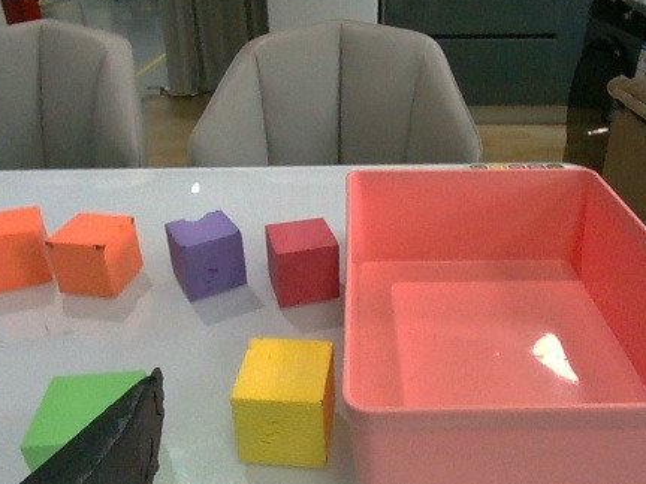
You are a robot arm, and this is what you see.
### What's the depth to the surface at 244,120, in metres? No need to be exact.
Around 1.03m

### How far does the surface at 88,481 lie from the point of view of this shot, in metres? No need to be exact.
Around 0.08m

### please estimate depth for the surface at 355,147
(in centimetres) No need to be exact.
Around 109cm

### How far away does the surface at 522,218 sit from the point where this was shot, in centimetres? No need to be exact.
Around 61cm

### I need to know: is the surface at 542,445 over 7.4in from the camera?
Yes

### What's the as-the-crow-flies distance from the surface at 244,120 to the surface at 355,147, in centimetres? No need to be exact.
Around 21cm

